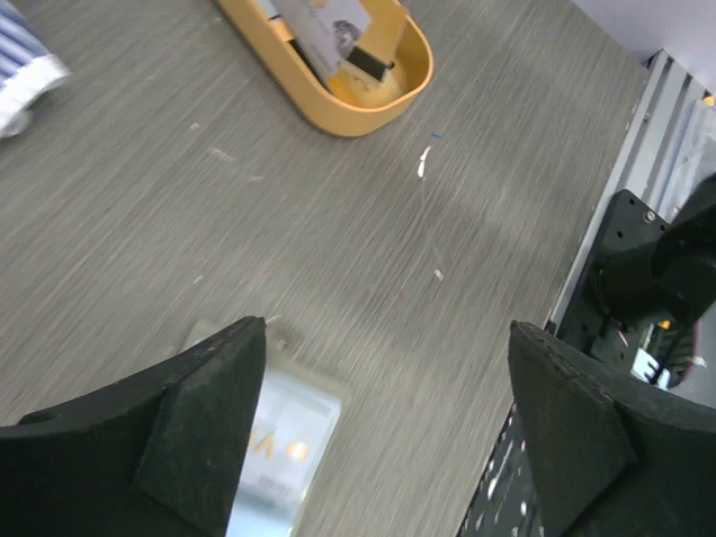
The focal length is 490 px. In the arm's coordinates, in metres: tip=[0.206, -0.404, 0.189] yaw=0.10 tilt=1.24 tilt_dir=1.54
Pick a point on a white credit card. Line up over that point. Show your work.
White credit card: at (329, 23)
Spot straight below the gripper: (291, 387)
Offset right in the picture ≈ 0.000 m
Offset up in the picture ≈ 0.238 m
Picture right, in the arm's axes = (cos(yaw), sin(yaw)) = (cos(0.10), sin(0.10)) = (0.995, 0.100)
Picture up, in the arm's axes = (-sin(yaw), cos(yaw)) = (-0.100, 0.995)
Move = offset right × picture right + offset up × picture up = 0.000 × (0.995, 0.100) + 0.238 × (-0.100, 0.995) = (-0.024, 0.237) m
Target = tip + move = (0.206, -0.404) + (-0.024, 0.237) = (0.182, -0.167) m
Length of the move = √((-0.024)² + 0.237²) = 0.238 m
Lined up to begin with (within 0.02 m)? 0.238 ≥ 0.02, so no
